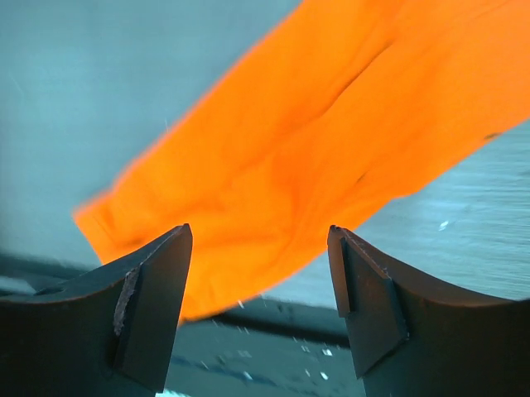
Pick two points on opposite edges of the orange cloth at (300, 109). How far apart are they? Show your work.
True size ≈ 18.5 cm
Edge pixels: (258, 45), (371, 215)
Size in the image = sqrt((371 - 258)^2 + (215 - 45)^2) = 204 px
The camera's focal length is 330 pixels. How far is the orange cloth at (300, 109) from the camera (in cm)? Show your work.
Distance from the camera = focal length * true size / size in the image = 330 * 18.5 / 204 = 29.9 cm
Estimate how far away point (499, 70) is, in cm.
25.0
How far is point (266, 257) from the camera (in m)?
0.326
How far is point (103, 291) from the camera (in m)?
0.076
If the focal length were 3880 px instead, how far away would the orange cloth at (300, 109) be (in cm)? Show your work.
Distance from the camera = focal length * true size / size in the image = 3880 * 18.5 / 204 = 351.9 cm
